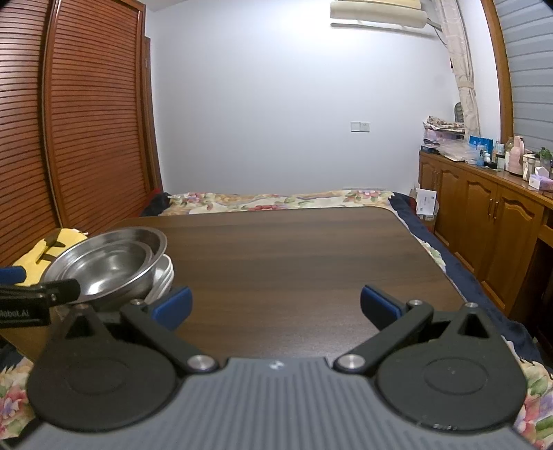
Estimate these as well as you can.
Is the floral bedspread located at [277, 201] or is the dark wooden table located at [294, 249] the farther one from the camera?
The floral bedspread

the depth at the spot at pixel [475, 262] (cm)?
119.8 centimetres

Measure how far the floral bedspread located at [277, 201] and the dark wooden table located at [294, 249] are from each other. Use cm.
112.2 centimetres

Camera distance of the spot at pixel [100, 90] (cm)?
86.8 centimetres

In terms of distance to the camera, which is greater: the spot at pixel [459, 63] or the cabinet located at [484, 222]?
The spot at pixel [459, 63]

